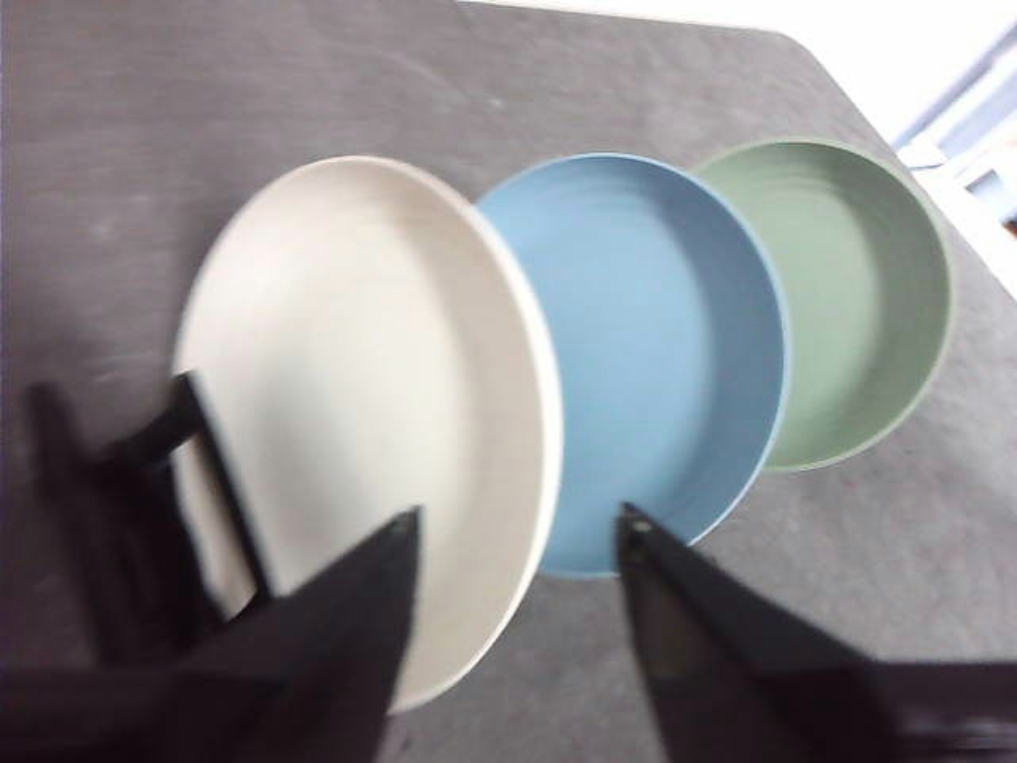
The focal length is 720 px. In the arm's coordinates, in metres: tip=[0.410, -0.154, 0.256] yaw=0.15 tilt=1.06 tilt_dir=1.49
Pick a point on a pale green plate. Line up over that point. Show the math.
Pale green plate: pixel (852, 239)
Going straight down, the gripper lands: below the image
Offset right in the image ≈ 0.250 m
Offset up in the image ≈ 0.280 m
Image right, in the arm's axes = (cos(yaw), sin(yaw)) = (cos(0.15), sin(0.15)) = (0.989, 0.149)
Image up, in the arm's axes = (-sin(yaw), cos(yaw)) = (-0.149, 0.989)
Move = offset right × image right + offset up × image up = 0.250 × (0.989, 0.149) + 0.280 × (-0.149, 0.989) = (0.206, 0.314) m
Goal = tip + move = (0.410, -0.154) + (0.206, 0.314) = (0.616, 0.160) m
Distance to move = √(0.206² + 0.314²) = 0.376 m
Already lined up (within 0.02 m)? 0.376 ≥ 0.02, so no
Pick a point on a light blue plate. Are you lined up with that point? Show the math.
Light blue plate: pixel (658, 293)
Going straight down, the gripper lands: below the image
Offset right in the image ≈ 0.115 m
Offset up in the image ≈ 0.199 m
Image right, in the arm's axes = (cos(yaw), sin(yaw)) = (cos(0.15), sin(0.15)) = (0.989, 0.149)
Image up, in the arm's axes = (-sin(yaw), cos(yaw)) = (-0.149, 0.989)
Move = offset right × image right + offset up × image up = 0.115 × (0.989, 0.149) + 0.199 × (-0.149, 0.989) = (0.084, 0.214) m
Goal = tip + move = (0.410, -0.154) + (0.084, 0.214) = (0.494, 0.060) m
Distance to move = √(0.084² + 0.214²) = 0.230 m
Lined up (within 0.02 m)? 0.230 ≥ 0.02, so no
